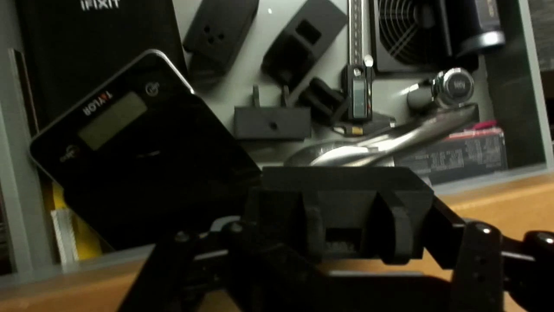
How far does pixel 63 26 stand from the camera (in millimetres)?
285

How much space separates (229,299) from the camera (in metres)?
0.187

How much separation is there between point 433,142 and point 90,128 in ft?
1.089

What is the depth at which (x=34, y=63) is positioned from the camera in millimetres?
286

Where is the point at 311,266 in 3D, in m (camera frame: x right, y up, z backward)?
(0.010, -0.031, -0.091)

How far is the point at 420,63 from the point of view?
35.9cm

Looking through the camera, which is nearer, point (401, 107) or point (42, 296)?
point (42, 296)

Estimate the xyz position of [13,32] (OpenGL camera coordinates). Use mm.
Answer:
(-240, 114, -288)

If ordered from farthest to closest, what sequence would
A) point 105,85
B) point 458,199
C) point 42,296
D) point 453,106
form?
1. point 453,106
2. point 105,85
3. point 458,199
4. point 42,296

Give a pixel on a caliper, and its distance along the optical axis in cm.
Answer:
(359, 87), 34.6 cm

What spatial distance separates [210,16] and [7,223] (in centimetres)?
24.9

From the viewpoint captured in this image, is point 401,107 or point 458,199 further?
point 401,107

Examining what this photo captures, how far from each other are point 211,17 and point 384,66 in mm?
193

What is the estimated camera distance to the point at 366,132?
357mm

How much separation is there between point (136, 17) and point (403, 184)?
281mm

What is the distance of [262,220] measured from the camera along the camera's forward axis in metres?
0.141

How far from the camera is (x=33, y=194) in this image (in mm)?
280

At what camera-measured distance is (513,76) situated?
0.351m

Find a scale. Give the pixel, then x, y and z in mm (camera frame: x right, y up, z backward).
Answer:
(147,160), at (-120, -2, -291)
